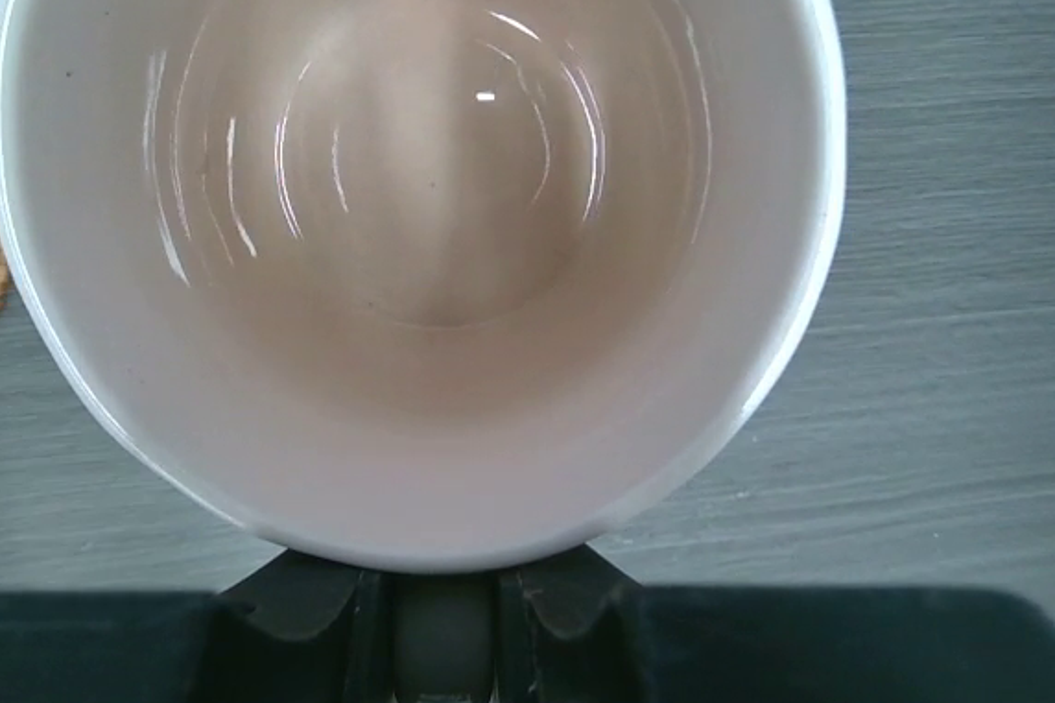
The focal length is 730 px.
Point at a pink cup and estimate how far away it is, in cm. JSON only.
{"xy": [410, 229], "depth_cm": 13.0}
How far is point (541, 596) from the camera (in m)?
0.076
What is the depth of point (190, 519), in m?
0.295
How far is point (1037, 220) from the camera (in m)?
0.336
